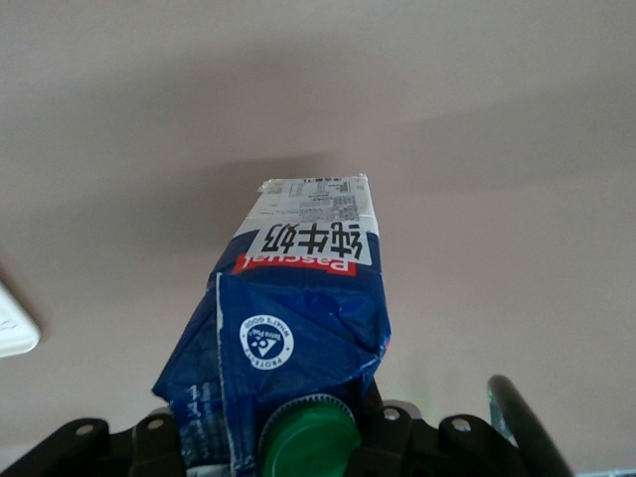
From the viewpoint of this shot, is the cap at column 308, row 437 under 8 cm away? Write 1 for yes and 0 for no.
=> 0
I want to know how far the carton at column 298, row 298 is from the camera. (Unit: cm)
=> 12.7
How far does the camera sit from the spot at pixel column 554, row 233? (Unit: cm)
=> 44.9
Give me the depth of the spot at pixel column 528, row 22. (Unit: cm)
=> 33.8
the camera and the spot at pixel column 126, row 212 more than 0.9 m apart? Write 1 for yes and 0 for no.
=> 0
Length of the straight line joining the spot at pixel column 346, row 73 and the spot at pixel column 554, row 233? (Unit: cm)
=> 30.4
